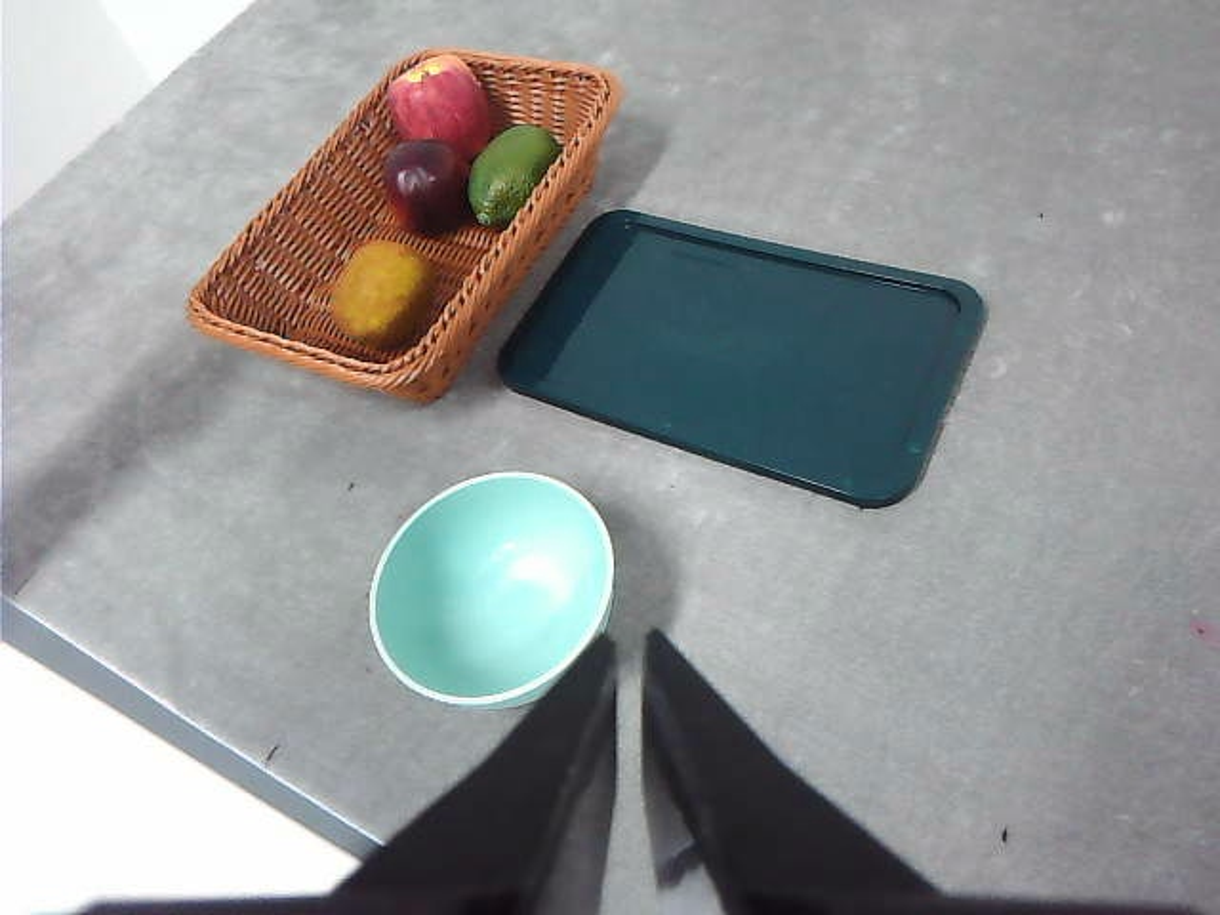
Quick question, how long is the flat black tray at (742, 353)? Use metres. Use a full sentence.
At full length, the flat black tray at (742, 353) measures close to 0.270 meters.
